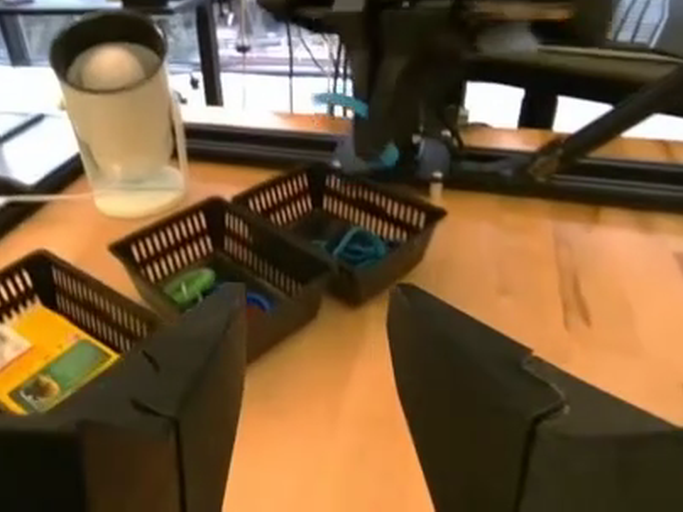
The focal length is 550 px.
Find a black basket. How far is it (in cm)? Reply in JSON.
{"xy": [318, 201], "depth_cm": 55.6}
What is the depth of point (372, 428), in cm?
34.5
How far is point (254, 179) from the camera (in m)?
0.633
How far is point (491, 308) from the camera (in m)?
0.428
